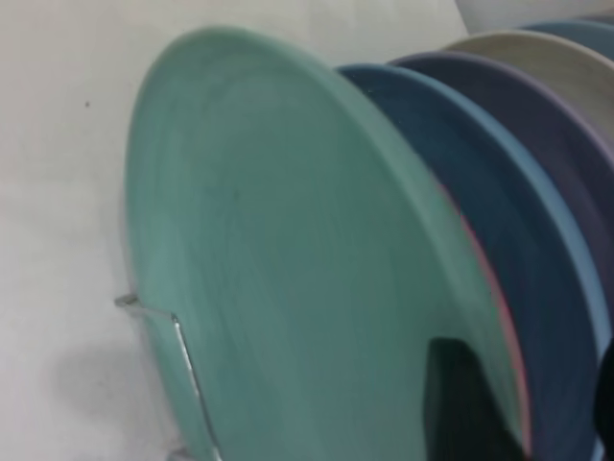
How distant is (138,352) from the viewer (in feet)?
1.007

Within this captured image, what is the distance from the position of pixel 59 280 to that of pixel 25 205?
1.65 inches

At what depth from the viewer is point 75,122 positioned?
0.315 m

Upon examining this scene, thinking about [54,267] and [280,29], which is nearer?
[54,267]

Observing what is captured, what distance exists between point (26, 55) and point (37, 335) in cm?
14.7

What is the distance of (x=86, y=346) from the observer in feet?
0.977

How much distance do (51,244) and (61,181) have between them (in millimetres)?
33

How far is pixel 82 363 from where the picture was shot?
11.63 inches

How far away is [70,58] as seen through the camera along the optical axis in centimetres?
32.0

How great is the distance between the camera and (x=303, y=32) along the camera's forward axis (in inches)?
15.06

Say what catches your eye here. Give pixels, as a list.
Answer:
- pink plate (494, 279)

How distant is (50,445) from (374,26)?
1.062 feet

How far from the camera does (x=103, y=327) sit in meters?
0.302

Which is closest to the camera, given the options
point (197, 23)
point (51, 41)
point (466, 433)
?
point (466, 433)

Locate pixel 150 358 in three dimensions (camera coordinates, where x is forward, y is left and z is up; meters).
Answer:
(0.309, 0.080, -0.065)

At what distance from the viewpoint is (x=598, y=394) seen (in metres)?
0.129

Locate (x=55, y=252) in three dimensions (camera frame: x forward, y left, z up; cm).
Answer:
(30.0, 12.6, -0.8)

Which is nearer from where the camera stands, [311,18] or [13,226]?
[13,226]
